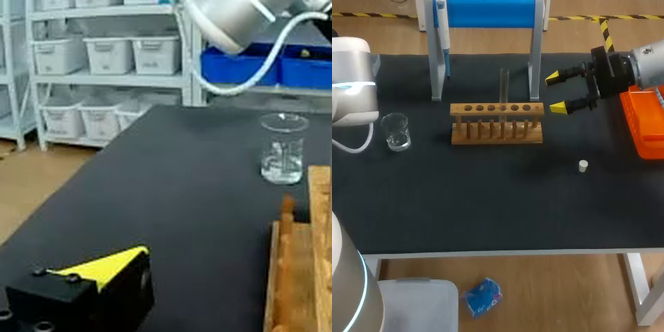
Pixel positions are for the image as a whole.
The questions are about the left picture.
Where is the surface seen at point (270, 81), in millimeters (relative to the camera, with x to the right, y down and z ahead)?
(547, -448, 1827)

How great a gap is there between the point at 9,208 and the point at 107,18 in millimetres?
1507

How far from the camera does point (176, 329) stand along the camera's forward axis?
0.28 metres

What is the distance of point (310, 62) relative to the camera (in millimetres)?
1642

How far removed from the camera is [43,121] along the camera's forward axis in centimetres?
257.7

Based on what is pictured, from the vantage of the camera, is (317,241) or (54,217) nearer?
(317,241)

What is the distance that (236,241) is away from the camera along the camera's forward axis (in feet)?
1.24

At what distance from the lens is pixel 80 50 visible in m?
2.38

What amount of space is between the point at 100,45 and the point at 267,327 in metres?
2.13

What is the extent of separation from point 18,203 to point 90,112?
2.424 feet

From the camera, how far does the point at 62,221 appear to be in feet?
1.46

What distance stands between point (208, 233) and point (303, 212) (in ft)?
0.39

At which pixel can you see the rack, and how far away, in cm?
(319, 327), 16.8 cm

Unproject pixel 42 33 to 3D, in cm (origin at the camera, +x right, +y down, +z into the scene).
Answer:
(-106.9, -100.7, 271.3)

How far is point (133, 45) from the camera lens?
210.6 centimetres

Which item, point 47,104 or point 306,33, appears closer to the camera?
point 306,33

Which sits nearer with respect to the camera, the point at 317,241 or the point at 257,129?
the point at 317,241

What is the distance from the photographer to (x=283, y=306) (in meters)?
0.26
